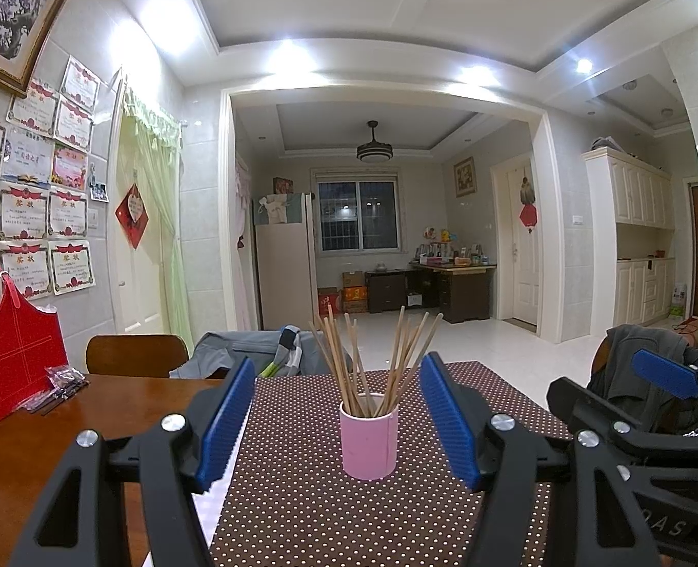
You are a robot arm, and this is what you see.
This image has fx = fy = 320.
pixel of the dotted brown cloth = (334, 526)
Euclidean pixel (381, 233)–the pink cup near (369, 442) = 15 ft
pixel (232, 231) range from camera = 8 ft
